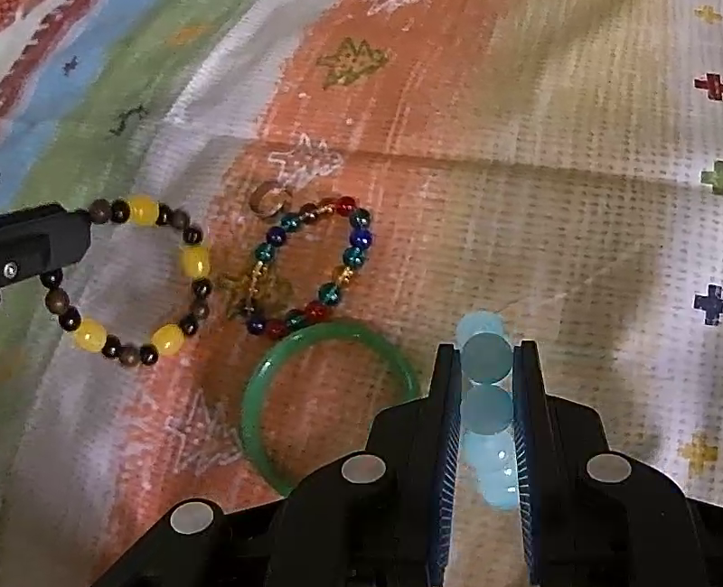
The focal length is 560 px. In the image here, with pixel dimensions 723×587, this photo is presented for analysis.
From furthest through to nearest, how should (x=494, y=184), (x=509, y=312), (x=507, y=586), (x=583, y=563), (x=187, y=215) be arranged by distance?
(x=187, y=215) > (x=494, y=184) > (x=509, y=312) > (x=507, y=586) > (x=583, y=563)

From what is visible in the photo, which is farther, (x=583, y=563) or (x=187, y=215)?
(x=187, y=215)

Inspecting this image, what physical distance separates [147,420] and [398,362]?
120mm

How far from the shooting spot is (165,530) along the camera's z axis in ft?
0.239

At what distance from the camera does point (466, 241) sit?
0.736ft

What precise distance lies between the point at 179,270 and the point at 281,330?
70 millimetres

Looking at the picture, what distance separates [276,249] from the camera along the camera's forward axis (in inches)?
9.96

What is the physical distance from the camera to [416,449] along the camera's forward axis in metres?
0.088

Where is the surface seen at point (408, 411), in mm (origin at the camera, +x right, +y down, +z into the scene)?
(8, 21, 99)

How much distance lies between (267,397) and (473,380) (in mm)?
126

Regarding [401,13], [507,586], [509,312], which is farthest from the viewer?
[401,13]

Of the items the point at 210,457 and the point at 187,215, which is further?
the point at 187,215

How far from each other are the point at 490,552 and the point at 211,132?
0.825 feet

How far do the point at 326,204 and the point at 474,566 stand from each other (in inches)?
6.49

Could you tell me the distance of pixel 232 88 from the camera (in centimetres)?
30.9

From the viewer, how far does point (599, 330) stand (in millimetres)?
190

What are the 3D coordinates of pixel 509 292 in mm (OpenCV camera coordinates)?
(57, 0, 209)

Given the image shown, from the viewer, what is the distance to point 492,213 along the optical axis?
0.733ft

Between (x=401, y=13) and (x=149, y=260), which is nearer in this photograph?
(x=149, y=260)

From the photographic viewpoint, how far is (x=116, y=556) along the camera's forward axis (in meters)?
0.215

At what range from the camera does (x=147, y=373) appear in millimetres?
245

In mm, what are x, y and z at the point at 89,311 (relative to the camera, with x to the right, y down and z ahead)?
(-146, 13, 272)
